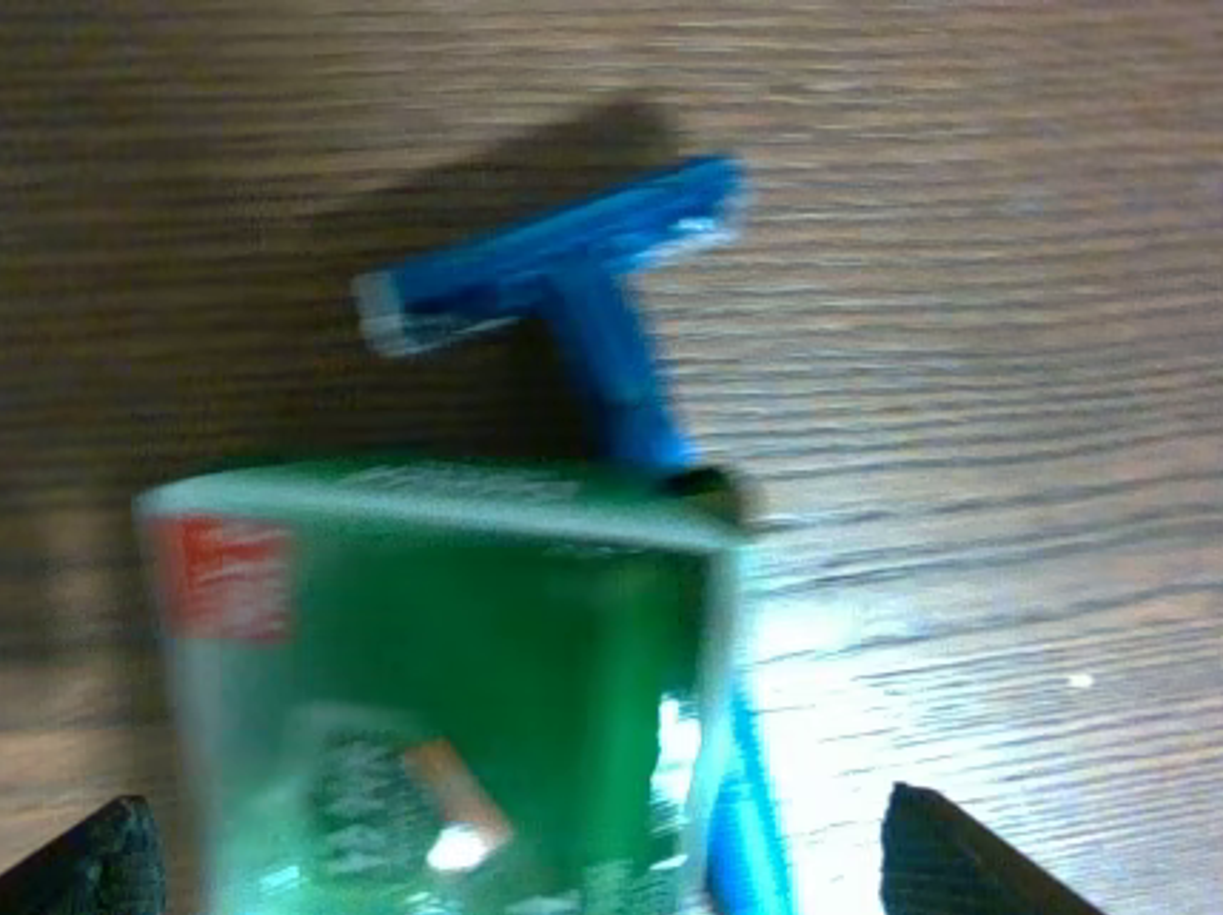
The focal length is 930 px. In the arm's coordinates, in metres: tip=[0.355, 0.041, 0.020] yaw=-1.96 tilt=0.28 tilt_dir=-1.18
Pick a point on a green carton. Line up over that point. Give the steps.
Green carton: at (437, 745)
Going straight down, the gripper lands at: (485, 849)
Gap right in the image ≈ -0.006 m
Gap up in the image ≈ 0.016 m
Image right, in the arm's axes = (cos(yaw), sin(yaw)) = (cos(-1.96), sin(-1.96)) = (-0.379, -0.925)
Image up, in the arm's axes = (-sin(yaw), cos(yaw)) = (0.925, -0.379)
Move = gap right × image right + gap up × image up = -0.006 × (-0.379, -0.925) + 0.016 × (0.925, -0.379) = (0.017, -0.001) m
Goal = tip + move = (0.355, 0.041) + (0.017, -0.001) = (0.372, 0.040) m
Length of the move = √(0.017² + (-0.001)²) = 0.017 m
Lined up to begin with (within 0.02 m)? 0.017 < 0.02, so yes
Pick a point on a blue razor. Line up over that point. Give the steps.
Blue razor: at (625, 340)
Going straight down, the gripper lands at: (485, 849)
Gap right in the image ≈ 0.019 m
Gap up in the image ≈ 0.050 m
Image right, in the arm's axes = (cos(yaw), sin(yaw)) = (cos(-1.96), sin(-1.96)) = (-0.379, -0.925)
Image up, in the arm's axes = (-sin(yaw), cos(yaw)) = (0.925, -0.379)
Move = gap right × image right + gap up × image up = 0.019 × (-0.379, -0.925) + 0.050 × (0.925, -0.379) = (0.039, -0.037) m
Goal = tip + move = (0.355, 0.041) + (0.039, -0.037) = (0.394, 0.004) m
Length of the move = √(0.039² + (-0.037)²) = 0.054 m
Lined up to begin with (within 0.02 m)? 0.054 ≥ 0.02, so no
